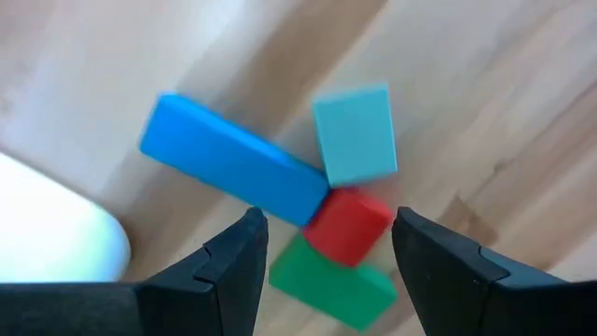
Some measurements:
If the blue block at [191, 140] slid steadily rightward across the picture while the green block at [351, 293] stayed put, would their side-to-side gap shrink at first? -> Yes.
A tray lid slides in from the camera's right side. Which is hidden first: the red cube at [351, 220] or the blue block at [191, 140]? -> The red cube.
